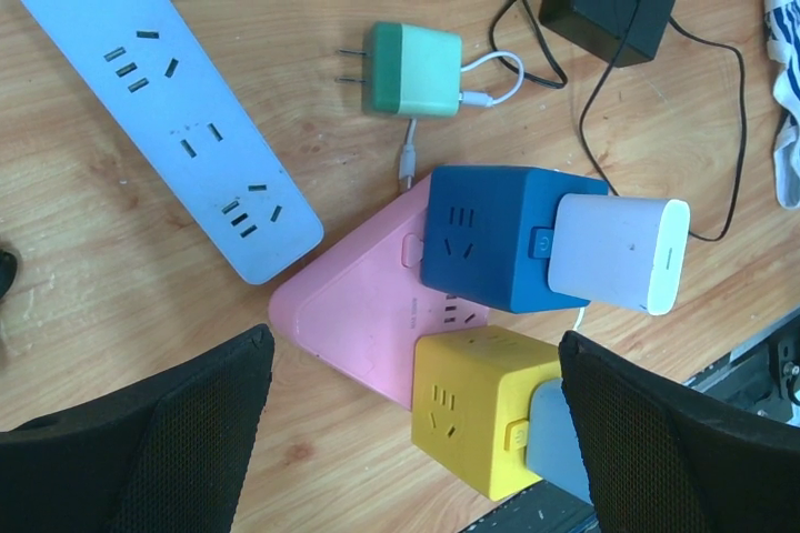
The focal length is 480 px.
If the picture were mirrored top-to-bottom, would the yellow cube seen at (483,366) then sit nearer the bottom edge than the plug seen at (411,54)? no
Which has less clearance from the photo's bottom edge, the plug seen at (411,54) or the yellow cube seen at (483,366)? the yellow cube
